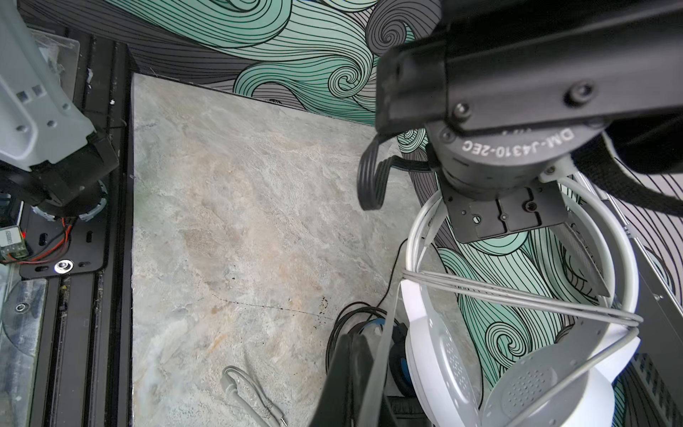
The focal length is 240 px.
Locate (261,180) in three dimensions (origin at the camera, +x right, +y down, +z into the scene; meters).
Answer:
(-0.191, -0.060, 0.513)

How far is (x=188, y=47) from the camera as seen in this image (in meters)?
0.502

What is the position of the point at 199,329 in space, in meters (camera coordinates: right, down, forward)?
(-0.227, 0.167, 0.359)

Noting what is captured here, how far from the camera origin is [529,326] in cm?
59.0

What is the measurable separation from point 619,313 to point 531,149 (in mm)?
202

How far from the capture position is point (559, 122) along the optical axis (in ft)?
0.212

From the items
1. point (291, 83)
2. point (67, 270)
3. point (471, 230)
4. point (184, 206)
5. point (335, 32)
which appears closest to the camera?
point (471, 230)

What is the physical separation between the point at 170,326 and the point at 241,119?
404 millimetres

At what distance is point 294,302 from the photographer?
450 mm

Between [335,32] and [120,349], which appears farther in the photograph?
[335,32]

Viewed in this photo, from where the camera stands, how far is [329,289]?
50.0cm

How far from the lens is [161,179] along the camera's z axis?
0.410 m

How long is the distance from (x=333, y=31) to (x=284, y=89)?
0.619 feet

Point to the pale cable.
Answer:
[518, 295]

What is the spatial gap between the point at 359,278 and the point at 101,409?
16.53 inches

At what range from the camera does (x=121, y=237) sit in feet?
1.157

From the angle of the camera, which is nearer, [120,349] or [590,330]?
[590,330]

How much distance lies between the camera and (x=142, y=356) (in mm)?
316
